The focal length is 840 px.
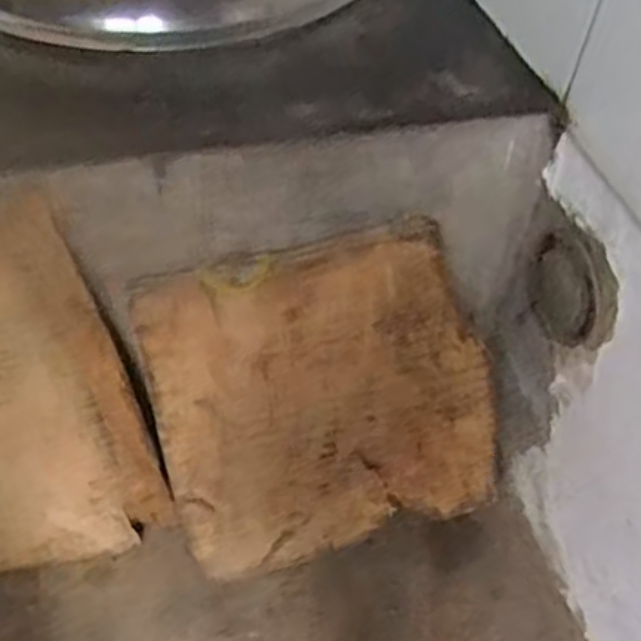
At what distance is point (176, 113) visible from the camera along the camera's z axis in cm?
109.3

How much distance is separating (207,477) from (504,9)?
2.610 ft

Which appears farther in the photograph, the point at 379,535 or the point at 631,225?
the point at 379,535

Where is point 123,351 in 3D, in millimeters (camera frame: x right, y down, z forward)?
(-276, 44, 1164)

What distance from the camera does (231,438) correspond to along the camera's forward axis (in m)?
1.180

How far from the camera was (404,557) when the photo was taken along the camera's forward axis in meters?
1.365

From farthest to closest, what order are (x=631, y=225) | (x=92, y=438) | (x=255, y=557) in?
(x=255, y=557) → (x=92, y=438) → (x=631, y=225)

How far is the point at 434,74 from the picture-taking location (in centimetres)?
115.0

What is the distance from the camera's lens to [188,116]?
1093 mm

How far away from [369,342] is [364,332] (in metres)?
0.020

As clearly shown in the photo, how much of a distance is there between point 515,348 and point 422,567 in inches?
15.30

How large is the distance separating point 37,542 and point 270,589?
1.236 ft

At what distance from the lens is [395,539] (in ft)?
4.493

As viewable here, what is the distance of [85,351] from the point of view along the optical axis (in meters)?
1.059

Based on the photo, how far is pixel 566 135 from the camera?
1.130 m

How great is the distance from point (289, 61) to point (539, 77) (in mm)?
338

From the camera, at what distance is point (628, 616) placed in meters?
1.162

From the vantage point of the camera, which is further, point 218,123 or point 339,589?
point 339,589

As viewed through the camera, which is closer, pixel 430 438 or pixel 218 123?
pixel 218 123

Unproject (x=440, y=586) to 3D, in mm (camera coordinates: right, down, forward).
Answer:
(196, 436, 1353)

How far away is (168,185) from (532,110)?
1.660ft

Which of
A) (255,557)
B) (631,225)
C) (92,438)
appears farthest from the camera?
(255,557)

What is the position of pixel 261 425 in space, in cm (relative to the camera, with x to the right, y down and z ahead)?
(-8.5, 15.1, 119.2)
